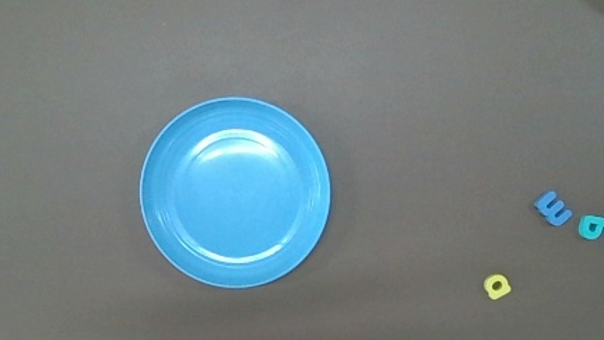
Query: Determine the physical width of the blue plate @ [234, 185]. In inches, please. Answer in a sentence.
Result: Side to side, the width of the blue plate @ [234, 185] is about 7.8 inches.
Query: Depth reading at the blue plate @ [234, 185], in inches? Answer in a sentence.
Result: From the viewpoint of this photo, the blue plate @ [234, 185] is 22.9 inches away.
